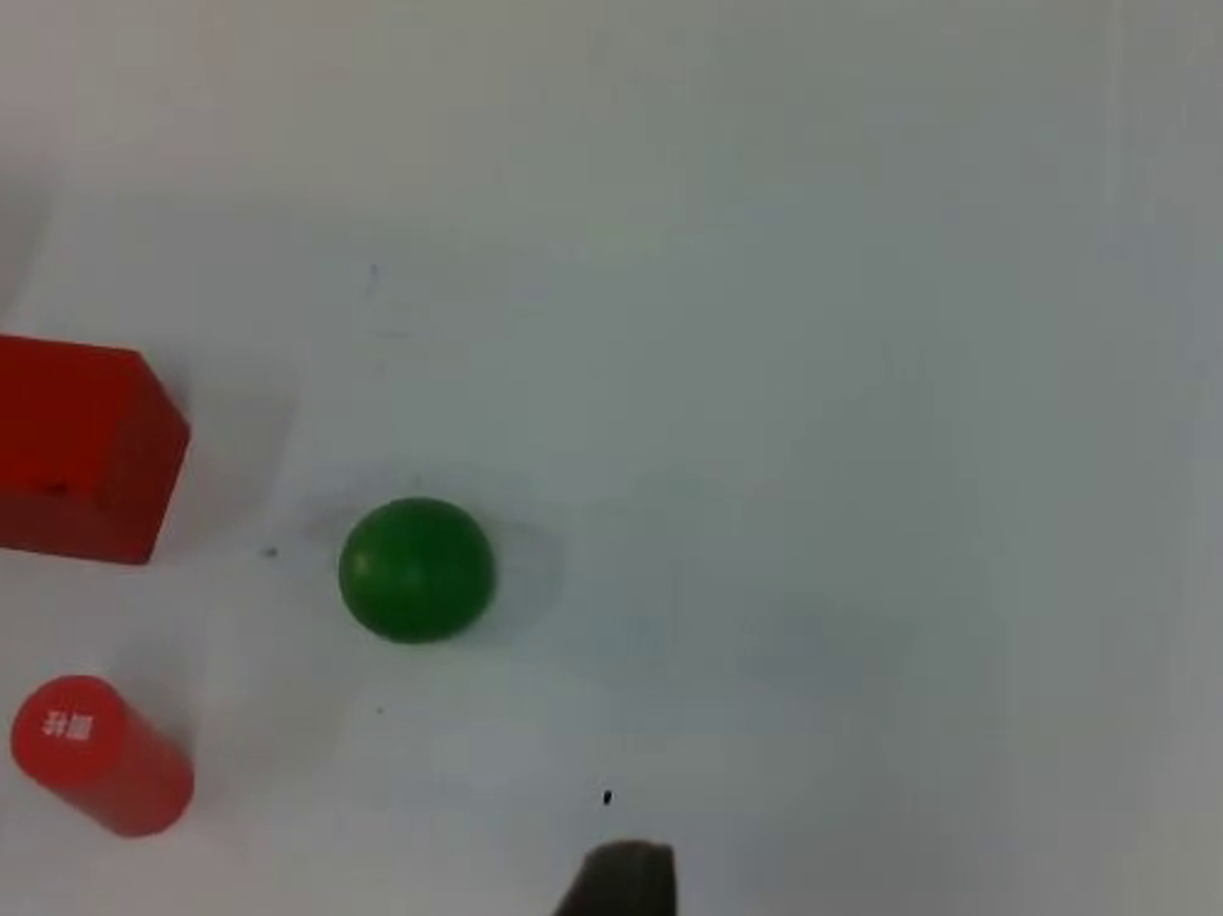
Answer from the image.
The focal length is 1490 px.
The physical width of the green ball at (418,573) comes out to 4.3 cm.
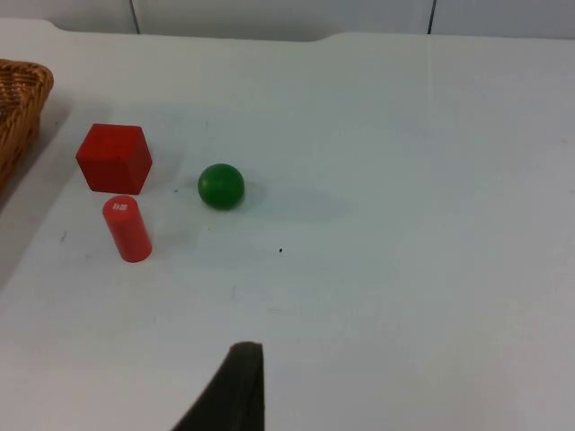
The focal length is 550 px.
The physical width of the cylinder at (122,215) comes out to 2.7 cm.
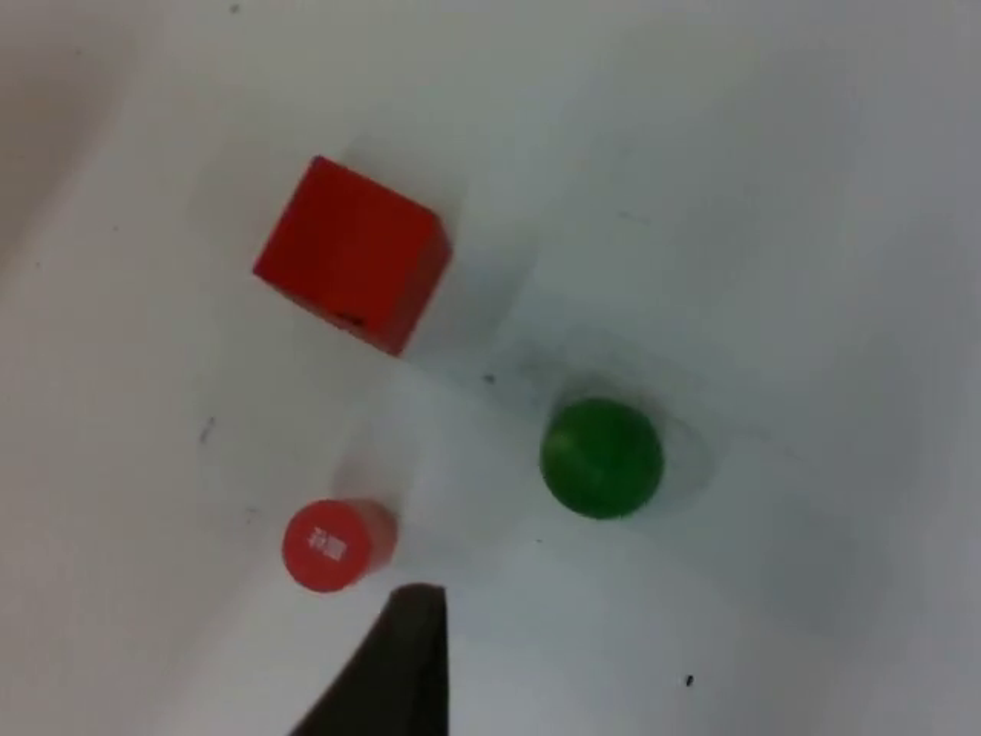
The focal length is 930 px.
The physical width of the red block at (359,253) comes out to 6.1 cm.
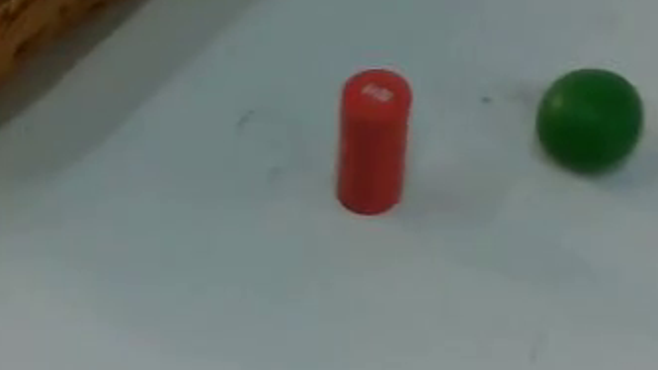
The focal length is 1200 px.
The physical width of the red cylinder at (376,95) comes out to 2.6 cm.
